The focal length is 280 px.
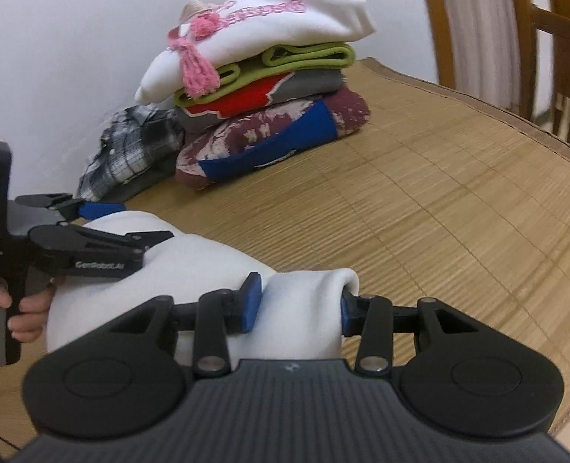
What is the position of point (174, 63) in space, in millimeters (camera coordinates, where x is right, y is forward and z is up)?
(-125, 254, 190)

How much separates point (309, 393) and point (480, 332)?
0.177ft

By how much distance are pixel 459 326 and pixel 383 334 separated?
0.091 feet

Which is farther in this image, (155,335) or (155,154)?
(155,154)

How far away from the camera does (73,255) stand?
117mm

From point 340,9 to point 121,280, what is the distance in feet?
1.124

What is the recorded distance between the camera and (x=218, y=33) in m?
0.251

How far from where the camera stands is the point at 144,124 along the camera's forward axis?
452mm

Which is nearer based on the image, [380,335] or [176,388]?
[176,388]

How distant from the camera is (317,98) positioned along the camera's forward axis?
1.110 ft

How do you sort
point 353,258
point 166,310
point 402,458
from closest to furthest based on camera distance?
point 402,458, point 166,310, point 353,258

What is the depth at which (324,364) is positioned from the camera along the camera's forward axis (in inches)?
2.34

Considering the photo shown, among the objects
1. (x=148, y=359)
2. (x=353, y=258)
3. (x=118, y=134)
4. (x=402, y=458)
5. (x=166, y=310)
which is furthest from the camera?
(x=118, y=134)

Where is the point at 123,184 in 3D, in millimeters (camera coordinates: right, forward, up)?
(-314, 471, 94)

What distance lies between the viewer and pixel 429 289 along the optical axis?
0.192 m

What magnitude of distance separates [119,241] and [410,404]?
6.05 inches

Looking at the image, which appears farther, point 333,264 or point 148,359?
point 333,264

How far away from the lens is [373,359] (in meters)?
0.062

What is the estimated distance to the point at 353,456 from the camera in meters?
0.034

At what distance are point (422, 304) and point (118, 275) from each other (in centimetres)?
15.1

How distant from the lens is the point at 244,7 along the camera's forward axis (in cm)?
25.0

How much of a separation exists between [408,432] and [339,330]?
0.062m

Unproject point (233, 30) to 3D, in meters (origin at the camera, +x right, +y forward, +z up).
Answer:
(-0.060, 0.249, 0.227)
